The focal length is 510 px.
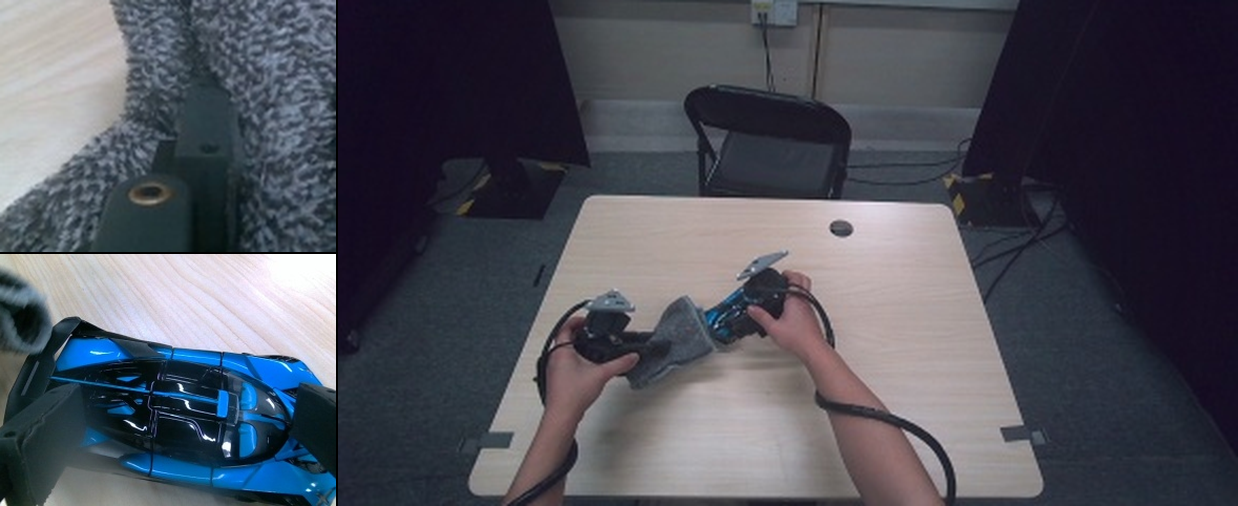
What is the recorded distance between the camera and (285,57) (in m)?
0.082

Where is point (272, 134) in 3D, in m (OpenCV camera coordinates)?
(0.017, 0.001, 0.081)

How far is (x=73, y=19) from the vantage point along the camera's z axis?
0.589 feet

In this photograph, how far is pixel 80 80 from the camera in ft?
0.562

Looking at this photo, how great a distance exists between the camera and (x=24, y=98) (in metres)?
0.167

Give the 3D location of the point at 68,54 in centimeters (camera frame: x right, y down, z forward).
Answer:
(-3.3, -2.4, 17.4)

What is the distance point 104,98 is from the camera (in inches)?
6.68

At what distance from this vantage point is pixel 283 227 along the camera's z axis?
77 millimetres

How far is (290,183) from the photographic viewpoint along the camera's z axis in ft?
0.258

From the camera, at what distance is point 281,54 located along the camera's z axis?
8.2 centimetres

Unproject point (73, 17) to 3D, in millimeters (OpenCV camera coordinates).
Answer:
(-32, -38, 180)

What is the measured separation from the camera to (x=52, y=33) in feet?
0.579
